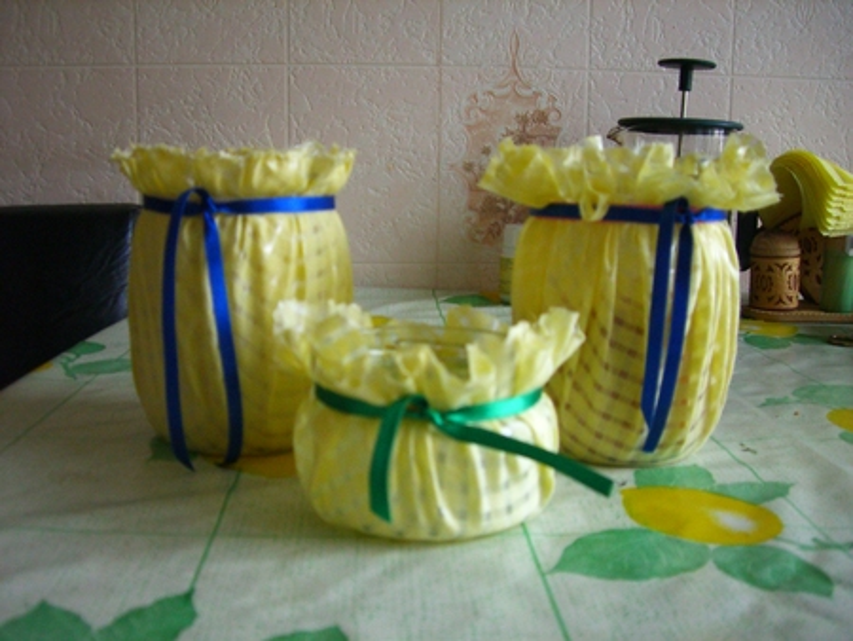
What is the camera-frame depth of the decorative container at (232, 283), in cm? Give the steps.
Opposite edges: (230, 150), (230, 464)
Actual span across the view: about 15.6 cm
Span in pixels = 464 - 150 = 314 px
Focal length: about 940 px
Distance from the camera = focal length * actual span / span in pixels = 940 * 15.6 / 314 = 46.7 cm
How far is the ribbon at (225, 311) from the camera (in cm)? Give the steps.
Opposite edges: (191, 189), (191, 468)
Actual span across the view: about 13.7 cm
Span in pixels = 468 - 189 = 279 px
Distance from the camera = focal length * actual span / span in pixels = 940 * 13.7 / 279 = 46.2 cm
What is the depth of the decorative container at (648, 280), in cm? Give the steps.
Opposite edges: (600, 138), (600, 466)
Actual span across the view: about 16.1 cm
Span in pixels = 466 - 138 = 328 px
Distance from the camera = focal length * actual span / span in pixels = 940 * 16.1 / 328 = 46.1 cm
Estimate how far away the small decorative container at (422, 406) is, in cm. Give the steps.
Opposite edges: (300, 481), (612, 481)
Actual span across the view: about 12.5 cm
Span in pixels = 612 - 300 = 312 px
Distance from the camera = focal length * actual span / span in pixels = 940 * 12.5 / 312 = 37.7 cm
